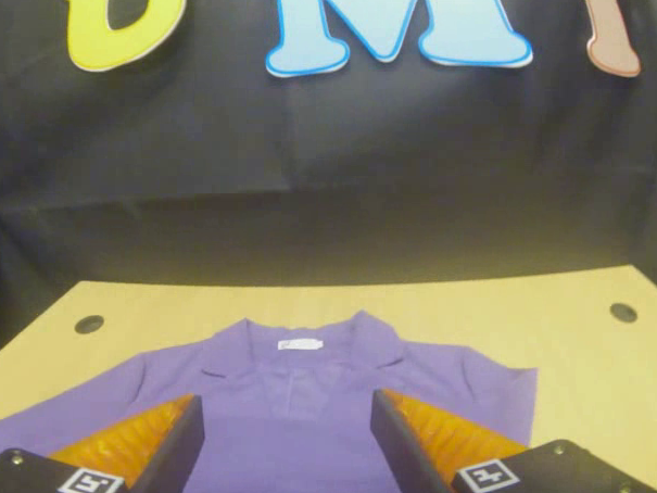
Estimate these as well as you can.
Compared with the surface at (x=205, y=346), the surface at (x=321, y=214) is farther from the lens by 10.6 cm.
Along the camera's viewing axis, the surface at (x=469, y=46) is 34.6 cm out.
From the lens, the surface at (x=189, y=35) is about 38.2 cm away.
